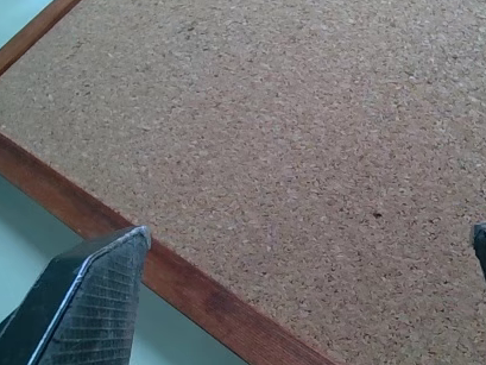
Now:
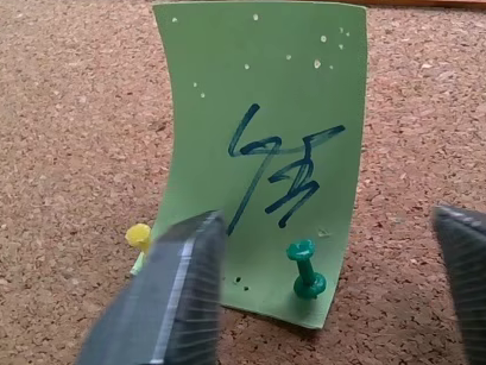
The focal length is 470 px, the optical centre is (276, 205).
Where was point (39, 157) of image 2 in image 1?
[421, 8]
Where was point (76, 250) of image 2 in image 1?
[458, 67]
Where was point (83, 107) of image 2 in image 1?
out of view
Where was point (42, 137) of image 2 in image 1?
out of view
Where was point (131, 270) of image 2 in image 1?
out of view
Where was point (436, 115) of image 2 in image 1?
out of view
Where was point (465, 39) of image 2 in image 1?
out of view
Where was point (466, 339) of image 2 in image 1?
on the gripper
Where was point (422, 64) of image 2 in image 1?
out of view
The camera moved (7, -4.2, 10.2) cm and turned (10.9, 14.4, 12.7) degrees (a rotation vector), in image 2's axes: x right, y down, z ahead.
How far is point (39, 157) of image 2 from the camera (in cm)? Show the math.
Match in image 1: (421, 8)
Lens distortion: small
With the camera's turn undone = (421, 8) rotated by (-10.9, -14.4, -12.7) degrees = (262, 99)
Parallax in x = 262 − 39 = 223 px
Pixels from centre = 262 − 276 = -14 px
Depth = (focal length × move right − pixels from centre × move ahead) ÷ parallax = (470 × 7 − (-14) × 10.2) ÷ 223 = (3290 − (-142.8)) ÷ 223 = 3432.8 ÷ 223 = 15.4 cm
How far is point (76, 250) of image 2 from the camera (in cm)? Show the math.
Match in image 1: (458, 67)
Lens distortion: small
With the camera's turn undone = (458, 67) rotated by (-10.9, -14.4, -12.7) degrees = (306, 144)
Parallax in x = 306 − 76 = 230 px
Pixels from centre = 306 − 276 = 30 px
Depth = (focal length × move right − pixels from centre × move ahead) ÷ parallax = (470 × 7 − 30 × 10.2) ÷ 230 = (3290 − 306) ÷ 230 = 2984 ÷ 230 = 13.0 cm
